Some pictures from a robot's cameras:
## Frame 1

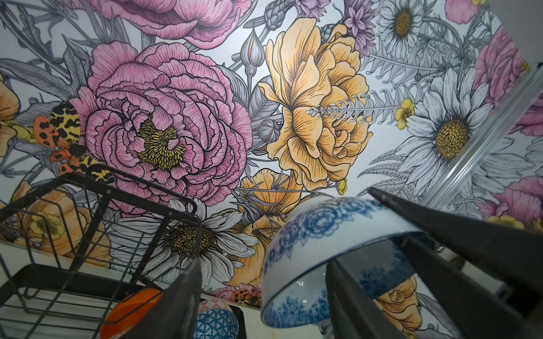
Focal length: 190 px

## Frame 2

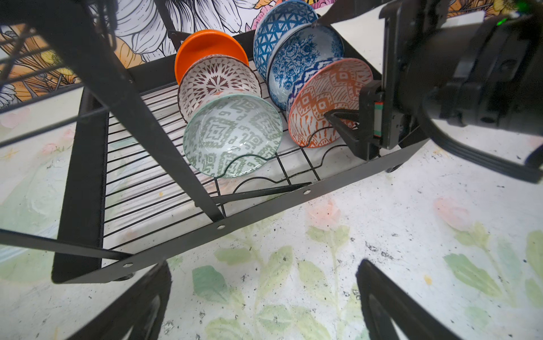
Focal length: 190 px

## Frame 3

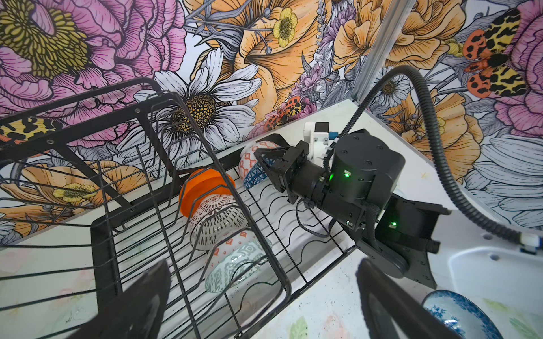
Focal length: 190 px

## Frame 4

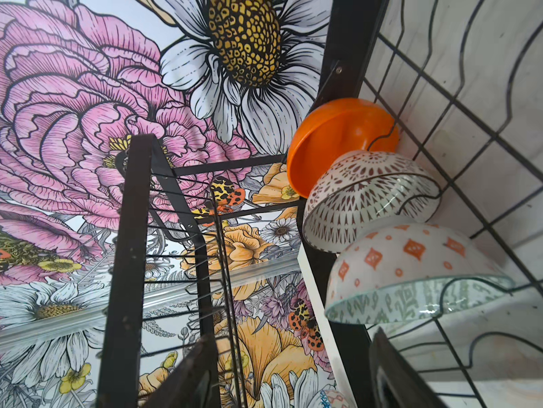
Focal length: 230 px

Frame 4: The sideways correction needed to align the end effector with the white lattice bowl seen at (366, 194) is 81 mm right.
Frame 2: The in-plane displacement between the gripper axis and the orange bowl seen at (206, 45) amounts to 86 mm left and 109 mm up.
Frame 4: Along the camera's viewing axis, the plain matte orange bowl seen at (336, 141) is 234 mm out.
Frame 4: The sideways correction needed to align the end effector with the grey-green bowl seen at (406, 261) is 63 mm right.
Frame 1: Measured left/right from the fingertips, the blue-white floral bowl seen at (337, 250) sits 36 mm right.
